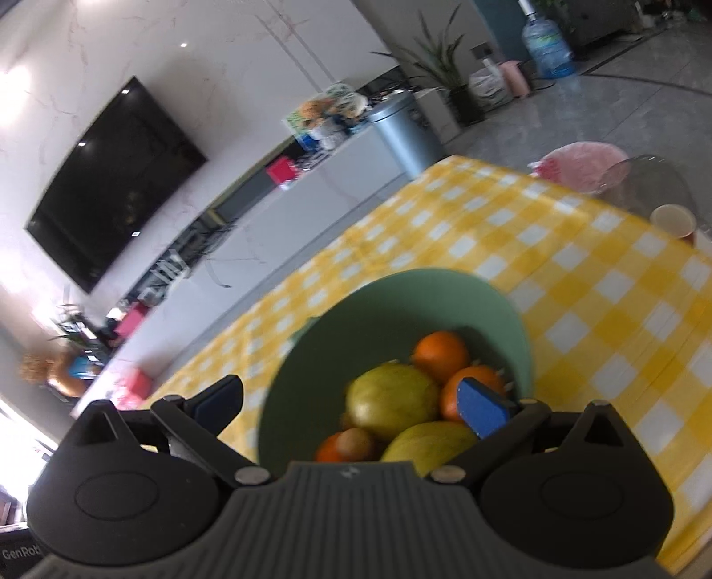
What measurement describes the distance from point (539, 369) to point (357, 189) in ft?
5.167

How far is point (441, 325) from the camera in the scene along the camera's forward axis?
26.2 centimetres

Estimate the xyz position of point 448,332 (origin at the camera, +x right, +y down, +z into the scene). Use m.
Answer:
(0.074, 0.024, 0.244)

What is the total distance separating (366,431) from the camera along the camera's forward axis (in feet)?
0.693

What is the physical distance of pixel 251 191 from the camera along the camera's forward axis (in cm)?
179.9

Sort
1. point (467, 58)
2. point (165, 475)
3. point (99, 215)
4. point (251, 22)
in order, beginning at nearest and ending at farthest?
point (165, 475) < point (251, 22) < point (99, 215) < point (467, 58)

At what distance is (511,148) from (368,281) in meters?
1.259

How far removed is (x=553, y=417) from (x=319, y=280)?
443mm

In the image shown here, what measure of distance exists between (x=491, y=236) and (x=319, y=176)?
4.602ft

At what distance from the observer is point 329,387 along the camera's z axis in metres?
0.282

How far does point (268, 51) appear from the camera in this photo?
4.599 ft

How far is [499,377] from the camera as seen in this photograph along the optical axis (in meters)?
0.204

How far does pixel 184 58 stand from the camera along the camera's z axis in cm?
129.2

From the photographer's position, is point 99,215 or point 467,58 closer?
point 99,215

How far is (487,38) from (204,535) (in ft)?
8.231

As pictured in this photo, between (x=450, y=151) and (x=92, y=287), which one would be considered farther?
(x=92, y=287)

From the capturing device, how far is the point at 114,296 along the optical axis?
6.031ft

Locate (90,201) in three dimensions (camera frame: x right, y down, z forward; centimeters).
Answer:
(-150.2, -56.4, 143.7)

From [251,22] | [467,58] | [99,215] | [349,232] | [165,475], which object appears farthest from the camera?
[467,58]

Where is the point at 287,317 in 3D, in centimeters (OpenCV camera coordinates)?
(-9.2, 2.6, 48.7)

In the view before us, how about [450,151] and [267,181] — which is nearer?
[450,151]

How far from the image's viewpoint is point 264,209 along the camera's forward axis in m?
1.617

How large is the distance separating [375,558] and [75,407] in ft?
9.886
